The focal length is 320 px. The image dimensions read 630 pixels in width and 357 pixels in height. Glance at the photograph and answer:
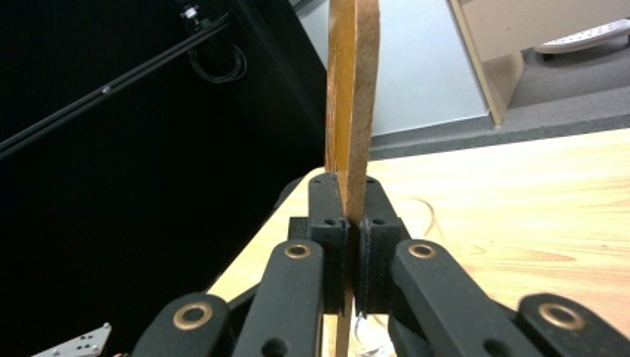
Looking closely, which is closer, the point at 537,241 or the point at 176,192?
the point at 537,241

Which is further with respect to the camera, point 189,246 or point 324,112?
point 324,112

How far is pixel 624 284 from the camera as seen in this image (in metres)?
0.241

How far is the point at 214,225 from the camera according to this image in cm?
150.4

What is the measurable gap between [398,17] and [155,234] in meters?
1.373

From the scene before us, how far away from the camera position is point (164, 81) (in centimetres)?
133.5

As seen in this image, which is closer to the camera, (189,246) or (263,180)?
(189,246)

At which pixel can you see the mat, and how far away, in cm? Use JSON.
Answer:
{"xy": [352, 95], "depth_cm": 6.9}

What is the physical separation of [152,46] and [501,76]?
5.162 ft

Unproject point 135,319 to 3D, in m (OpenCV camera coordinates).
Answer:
(-0.697, 0.551, 1.256)

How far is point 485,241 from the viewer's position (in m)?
0.335

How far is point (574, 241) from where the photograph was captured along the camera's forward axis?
11.24 inches

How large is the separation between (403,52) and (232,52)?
2.628 ft

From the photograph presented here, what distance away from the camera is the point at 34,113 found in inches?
40.27

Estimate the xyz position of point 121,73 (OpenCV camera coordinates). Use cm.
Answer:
(-72.9, -39.6, 121.2)

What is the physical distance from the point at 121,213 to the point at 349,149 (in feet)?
4.407

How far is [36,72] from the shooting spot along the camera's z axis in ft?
3.403

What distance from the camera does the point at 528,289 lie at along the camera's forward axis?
27.5cm
